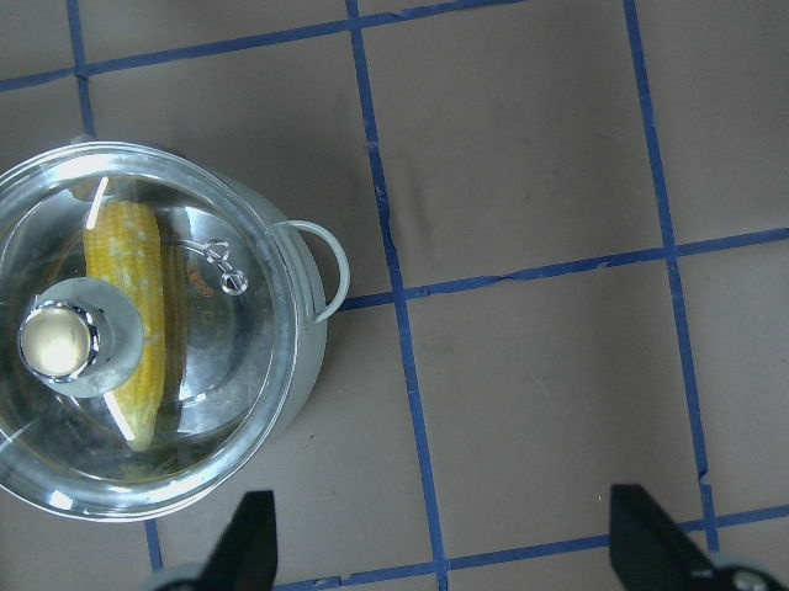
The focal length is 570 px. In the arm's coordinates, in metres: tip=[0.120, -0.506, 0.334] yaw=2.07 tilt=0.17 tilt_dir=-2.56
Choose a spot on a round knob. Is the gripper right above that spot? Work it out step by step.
Round knob: at (56, 341)
Where the gripper would land: (418, 385)
Offset right in the picture ≈ -0.195 m
Offset up in the picture ≈ 0.046 m
Picture right, in the arm's axes = (cos(yaw), sin(yaw)) = (cos(2.07), sin(2.07)) = (-0.479, 0.878)
Picture up, in the arm's axes = (-sin(yaw), cos(yaw)) = (-0.878, -0.479)
Move = offset right × picture right + offset up × picture up = -0.195 × (-0.479, 0.878) + 0.046 × (-0.878, -0.479) = (0.053, -0.193) m
New position = tip + move = (0.120, -0.506) + (0.053, -0.193) = (0.173, -0.699) m
Distance to move = √(0.053² + (-0.193)²) = 0.200 m
Lined up (within 0.02 m)? 0.200 ≥ 0.02, so no
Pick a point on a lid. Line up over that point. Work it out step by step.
Lid: at (179, 390)
Where the gripper would land: (418, 385)
Offset right in the picture ≈ -0.181 m
Offset up in the picture ≈ 0.005 m
Picture right, in the arm's axes = (cos(yaw), sin(yaw)) = (cos(2.07), sin(2.07)) = (-0.479, 0.878)
Picture up, in the arm's axes = (-sin(yaw), cos(yaw)) = (-0.878, -0.479)
Move = offset right × picture right + offset up × picture up = -0.181 × (-0.479, 0.878) + 0.005 × (-0.878, -0.479) = (0.082, -0.161) m
New position = tip + move = (0.120, -0.506) + (0.082, -0.161) = (0.202, -0.667) m
Distance to move = √(0.082² + (-0.161)²) = 0.181 m
Lined up before moving (within 0.02 m)? 0.181 ≥ 0.02, so no
